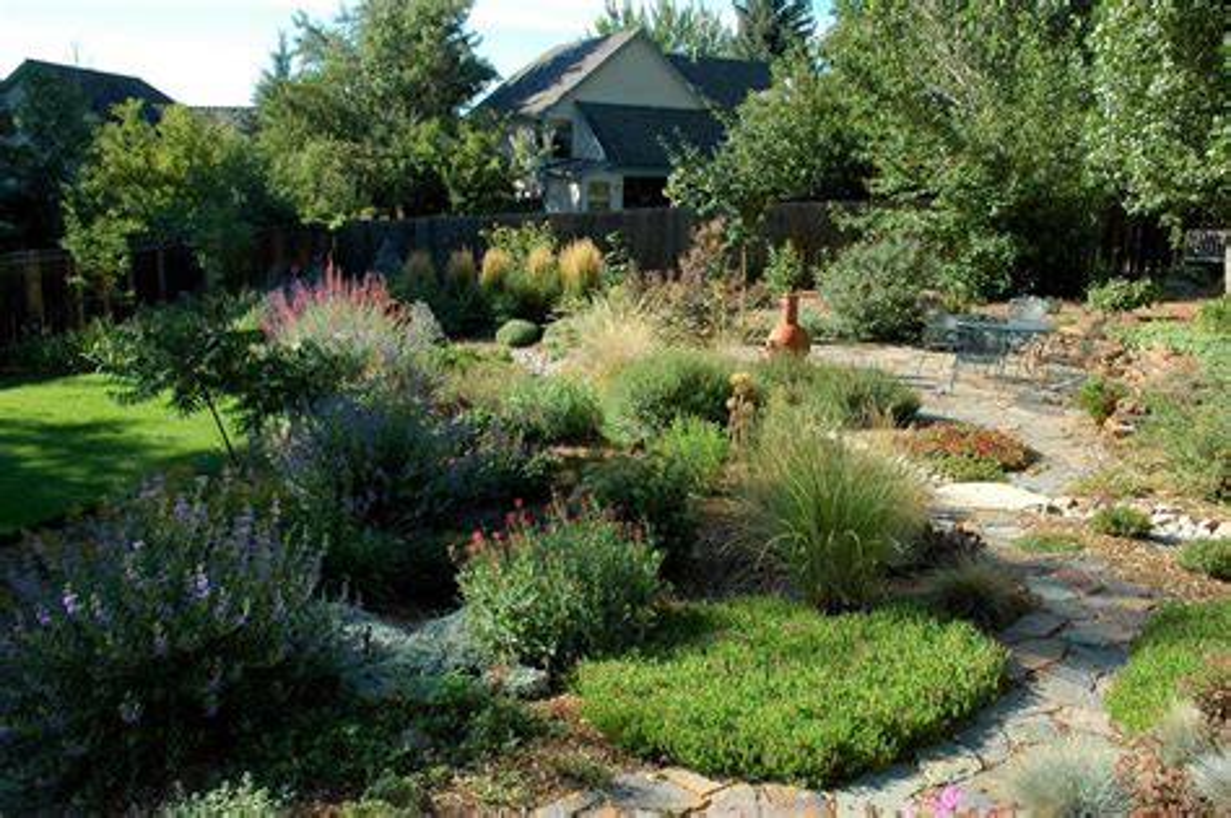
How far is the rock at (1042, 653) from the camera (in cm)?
458.6
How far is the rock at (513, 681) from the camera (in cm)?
410.4
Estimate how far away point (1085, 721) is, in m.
3.977
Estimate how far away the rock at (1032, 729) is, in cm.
390.1
